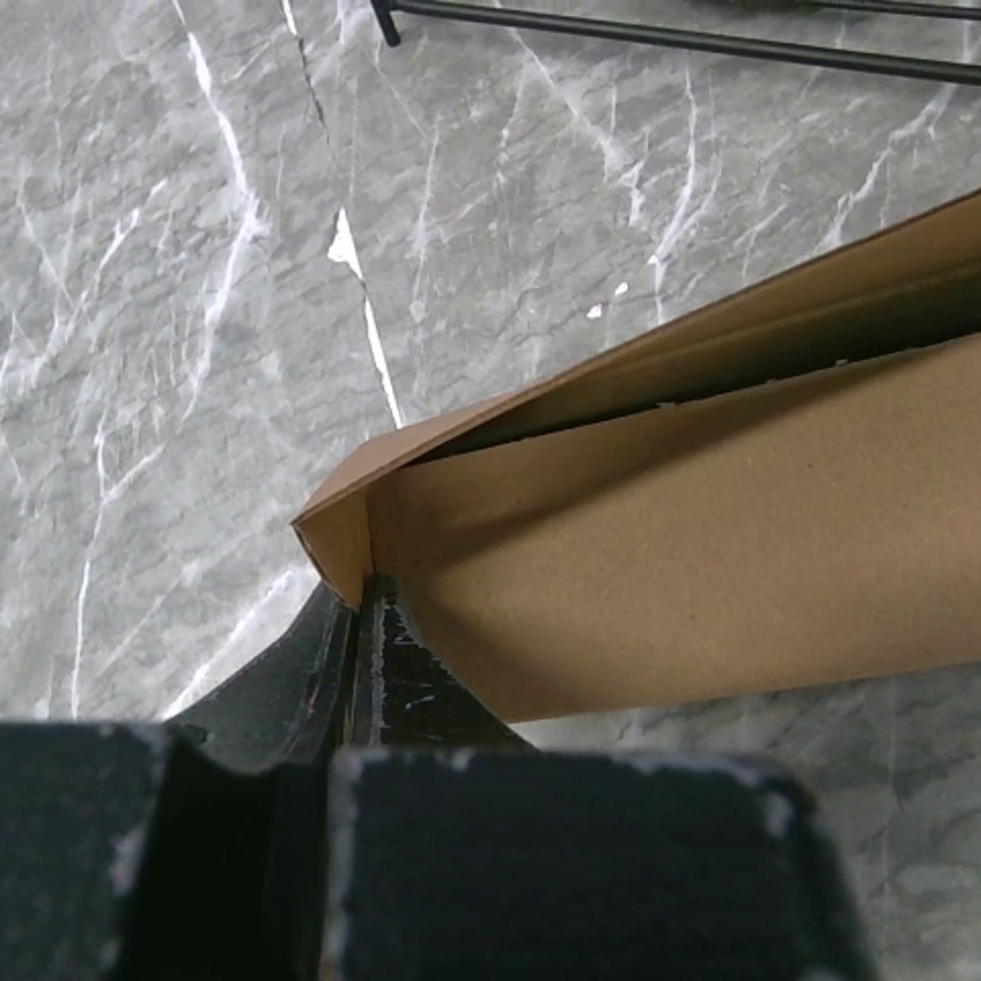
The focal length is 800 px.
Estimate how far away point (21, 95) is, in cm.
33.9
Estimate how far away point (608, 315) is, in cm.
24.5
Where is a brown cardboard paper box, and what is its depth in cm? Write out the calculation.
Position in the image: (791, 489)
Opposite edges: (667, 326), (814, 683)
Size in the image = √((814 − 667)² + (683 − 326)²) = 386 px
Real size ≈ 6.5 cm
Distance = focal length × real size / size in the image = 800 × 6.5 / 386 = 13.5 cm
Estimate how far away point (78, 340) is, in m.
0.30
